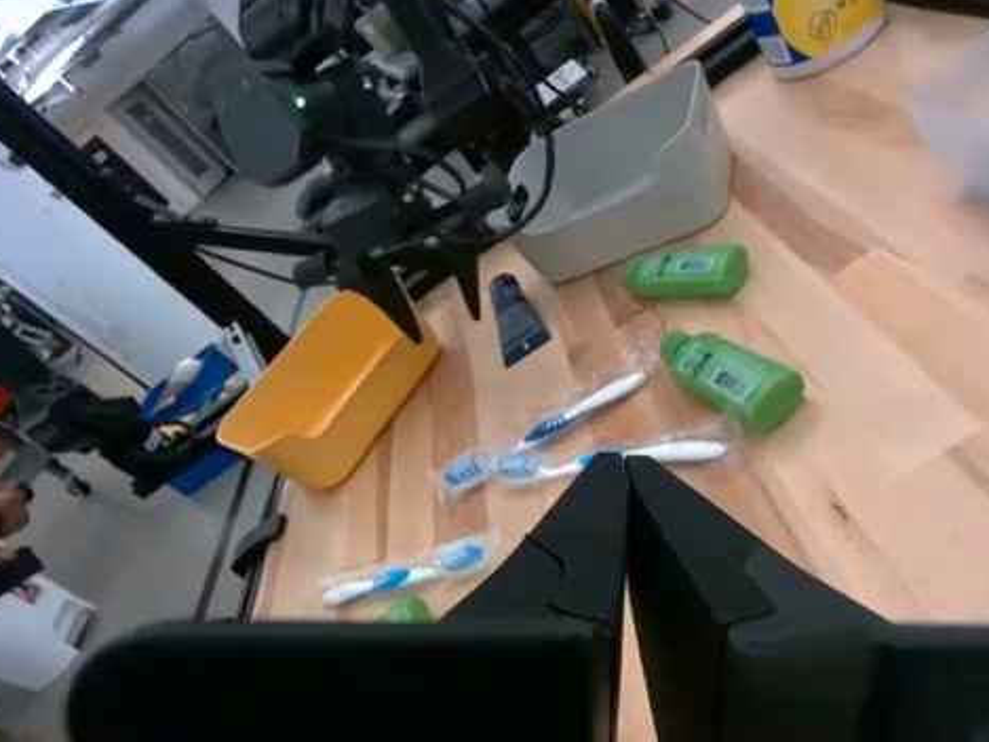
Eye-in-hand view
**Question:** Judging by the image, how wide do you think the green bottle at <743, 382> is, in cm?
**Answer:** About 3.6 centimetres

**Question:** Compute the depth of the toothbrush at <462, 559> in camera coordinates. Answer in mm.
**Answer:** About 419 millimetres

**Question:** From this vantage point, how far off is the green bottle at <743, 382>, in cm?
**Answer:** About 36.6 centimetres

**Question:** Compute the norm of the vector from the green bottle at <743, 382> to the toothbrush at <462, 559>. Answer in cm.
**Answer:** About 19.9 centimetres

